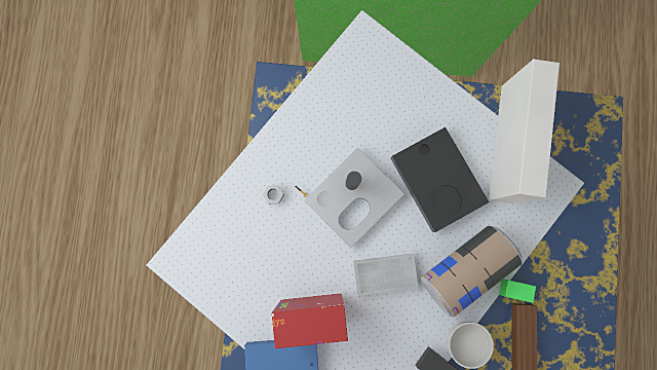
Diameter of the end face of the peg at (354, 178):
2 centimetres
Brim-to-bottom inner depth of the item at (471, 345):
2 centimetres
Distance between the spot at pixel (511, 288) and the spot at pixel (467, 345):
10 centimetres
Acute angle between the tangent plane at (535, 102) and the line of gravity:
89 degrees
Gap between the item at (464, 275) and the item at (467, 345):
2 centimetres
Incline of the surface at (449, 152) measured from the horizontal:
0 degrees
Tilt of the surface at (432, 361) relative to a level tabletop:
1 degree
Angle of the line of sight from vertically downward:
6 degrees
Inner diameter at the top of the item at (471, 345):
6 centimetres
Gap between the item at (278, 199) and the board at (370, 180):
3 centimetres
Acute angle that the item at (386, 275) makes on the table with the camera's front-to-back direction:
82 degrees
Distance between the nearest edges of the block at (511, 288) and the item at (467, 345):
5 centimetres
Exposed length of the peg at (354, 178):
6 centimetres
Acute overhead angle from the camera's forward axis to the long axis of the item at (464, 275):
52 degrees
